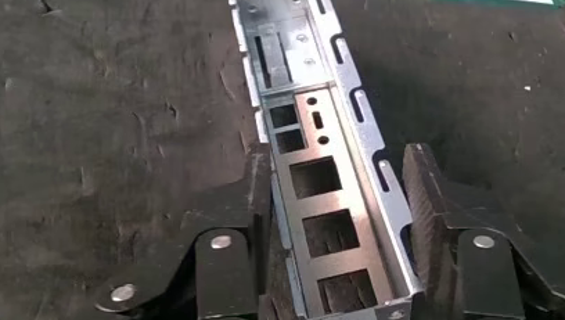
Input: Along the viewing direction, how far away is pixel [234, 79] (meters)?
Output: 0.218 meters
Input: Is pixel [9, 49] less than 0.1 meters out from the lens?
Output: no
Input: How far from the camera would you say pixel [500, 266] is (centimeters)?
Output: 10.9 centimeters
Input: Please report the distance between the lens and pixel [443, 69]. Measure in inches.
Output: 10.1 inches
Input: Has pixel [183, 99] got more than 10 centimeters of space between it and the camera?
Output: yes
